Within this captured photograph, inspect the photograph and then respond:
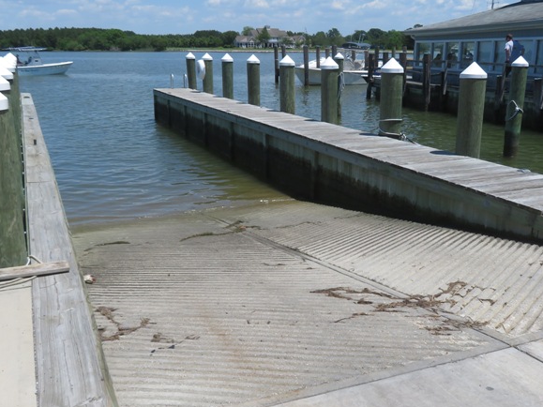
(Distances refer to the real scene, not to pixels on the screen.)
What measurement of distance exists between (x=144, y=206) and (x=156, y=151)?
5820 mm

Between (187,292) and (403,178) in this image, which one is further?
(403,178)

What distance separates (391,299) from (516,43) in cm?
1995

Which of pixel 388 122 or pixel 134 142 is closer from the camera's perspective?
pixel 388 122

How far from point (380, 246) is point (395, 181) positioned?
2.12 meters

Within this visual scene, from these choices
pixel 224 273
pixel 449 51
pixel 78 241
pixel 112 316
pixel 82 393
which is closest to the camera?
pixel 82 393

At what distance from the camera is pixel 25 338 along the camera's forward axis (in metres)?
3.47

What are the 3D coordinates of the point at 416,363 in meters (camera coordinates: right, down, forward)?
(0.83, 0.91, 3.42)

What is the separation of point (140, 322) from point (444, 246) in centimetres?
329

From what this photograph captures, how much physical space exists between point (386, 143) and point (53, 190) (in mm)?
5523

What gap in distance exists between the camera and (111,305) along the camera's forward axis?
4688 mm

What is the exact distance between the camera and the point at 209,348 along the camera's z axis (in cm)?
373

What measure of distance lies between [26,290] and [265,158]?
917cm

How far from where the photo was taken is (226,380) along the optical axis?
10.8 feet

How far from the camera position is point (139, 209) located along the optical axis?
1145 centimetres

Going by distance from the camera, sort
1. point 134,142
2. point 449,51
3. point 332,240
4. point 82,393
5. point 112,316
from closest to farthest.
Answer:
point 82,393
point 112,316
point 332,240
point 134,142
point 449,51

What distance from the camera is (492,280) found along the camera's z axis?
4907 millimetres

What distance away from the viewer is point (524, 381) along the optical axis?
125 inches

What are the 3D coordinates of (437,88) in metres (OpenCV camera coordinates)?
(6.73, -4.65, 24.37)

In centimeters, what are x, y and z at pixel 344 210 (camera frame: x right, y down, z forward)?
(116, 11, 957)

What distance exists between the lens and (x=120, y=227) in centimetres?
1014

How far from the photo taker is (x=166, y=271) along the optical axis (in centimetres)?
588

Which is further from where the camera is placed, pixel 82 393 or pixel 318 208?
pixel 318 208
